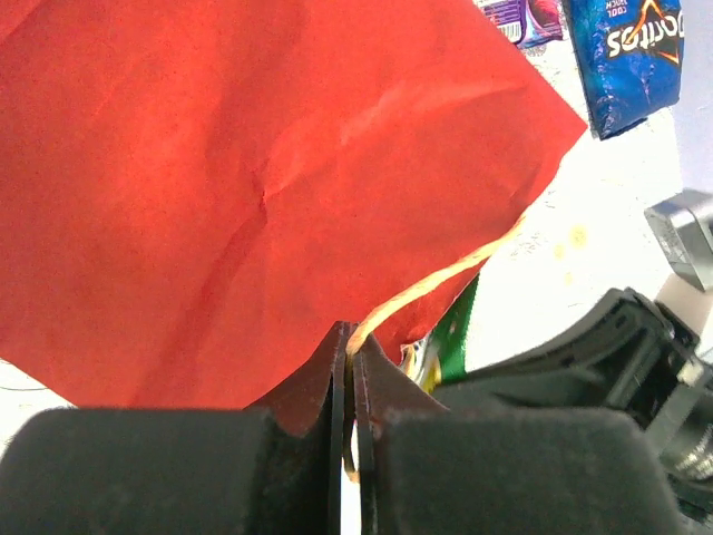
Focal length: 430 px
> In this picture, how far from the camera is the surface at (612, 169)? Roughly is fine.
55cm
> From the surface at (612, 169), how far is the surface at (517, 322)? Roughly is fine.
25cm
> Could you estimate how far the surface at (621, 224) is from the camera? Roughly is fine.
57cm
> The surface at (626, 134) closer than the surface at (517, 322)? (yes/no)
no
> Say how far the surface at (626, 134) is from the surface at (632, 512). Roughly is fine.
66cm
> Report the depth value at the surface at (632, 512). Roughly is fine.
3cm
> Judging from the image, how far is the surface at (648, 77) from the surface at (617, 144)? Roughly is fine.
8cm
